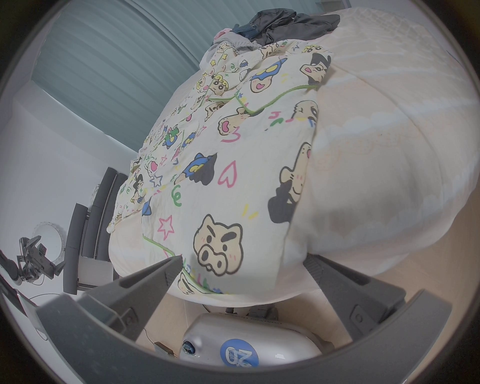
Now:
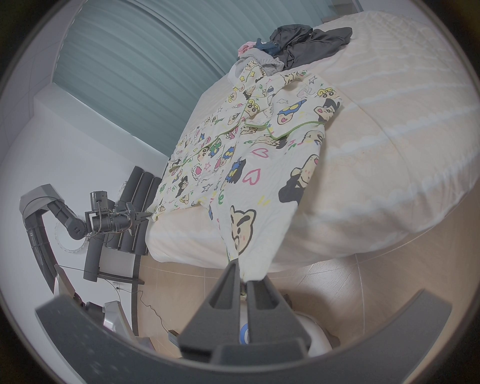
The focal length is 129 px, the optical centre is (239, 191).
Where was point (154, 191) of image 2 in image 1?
hidden
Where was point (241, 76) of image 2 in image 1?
[212, 60]
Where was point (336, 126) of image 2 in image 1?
[331, 98]
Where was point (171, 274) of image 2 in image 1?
hidden
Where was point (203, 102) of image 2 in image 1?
[175, 95]
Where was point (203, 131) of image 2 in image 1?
[167, 123]
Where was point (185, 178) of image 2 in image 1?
[140, 177]
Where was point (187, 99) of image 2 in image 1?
[162, 94]
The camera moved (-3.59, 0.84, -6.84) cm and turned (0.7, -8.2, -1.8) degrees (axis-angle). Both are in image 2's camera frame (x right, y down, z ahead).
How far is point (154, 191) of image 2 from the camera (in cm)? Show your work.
In image 1: hidden, so can't triangulate
Depth by eye ≈ 172.2 cm
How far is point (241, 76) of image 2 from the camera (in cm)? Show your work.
In image 1: (212, 60)
Lens distortion: too large to triangulate
Depth by eye ≈ 36.9 cm
